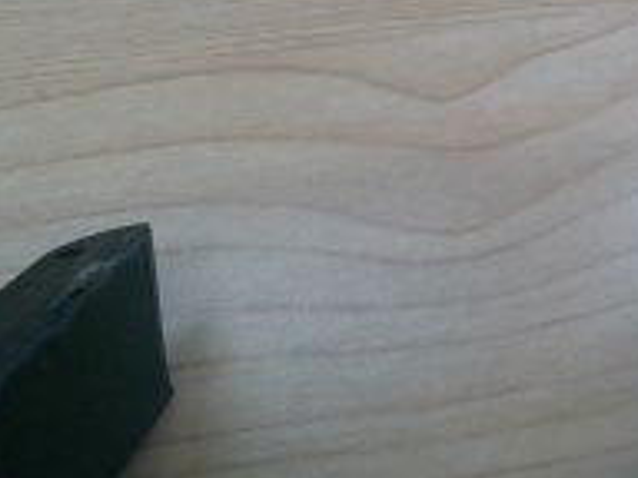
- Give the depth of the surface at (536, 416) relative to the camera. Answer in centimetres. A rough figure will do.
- approximately 9 centimetres
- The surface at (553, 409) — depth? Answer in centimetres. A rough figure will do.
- approximately 9 centimetres
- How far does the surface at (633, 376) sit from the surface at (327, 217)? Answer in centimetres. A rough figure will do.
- approximately 5 centimetres
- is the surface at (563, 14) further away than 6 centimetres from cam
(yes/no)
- yes
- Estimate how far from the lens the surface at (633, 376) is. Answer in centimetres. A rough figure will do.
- approximately 10 centimetres
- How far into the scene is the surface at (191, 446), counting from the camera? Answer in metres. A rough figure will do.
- approximately 0.10 metres
